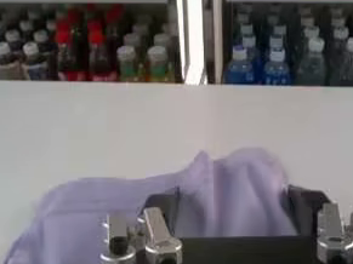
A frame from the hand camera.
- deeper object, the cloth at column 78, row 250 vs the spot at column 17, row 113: The spot at column 17, row 113
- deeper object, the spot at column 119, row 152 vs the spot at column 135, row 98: The spot at column 135, row 98
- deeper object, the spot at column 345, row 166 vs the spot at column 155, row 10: The spot at column 155, row 10
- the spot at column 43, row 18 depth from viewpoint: 109 cm
